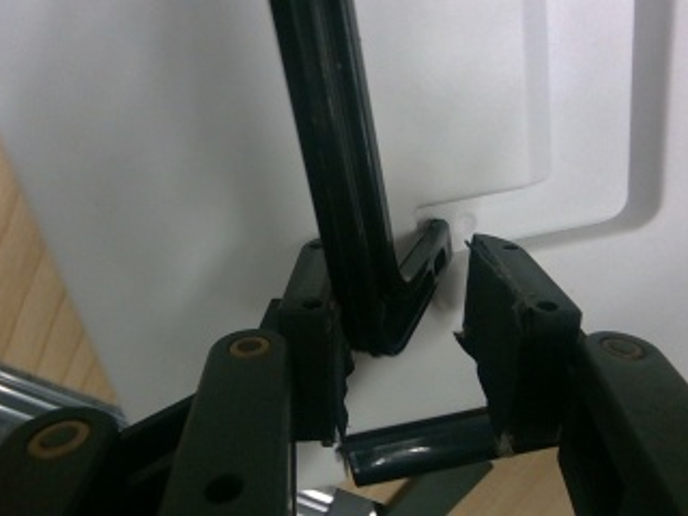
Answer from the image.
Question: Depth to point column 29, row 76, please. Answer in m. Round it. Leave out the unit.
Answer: 0.10

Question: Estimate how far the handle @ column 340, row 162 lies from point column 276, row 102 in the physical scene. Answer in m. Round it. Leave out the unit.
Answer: 0.05

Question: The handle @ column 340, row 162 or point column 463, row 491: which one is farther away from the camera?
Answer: point column 463, row 491

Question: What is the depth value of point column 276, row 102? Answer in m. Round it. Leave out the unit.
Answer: 0.10

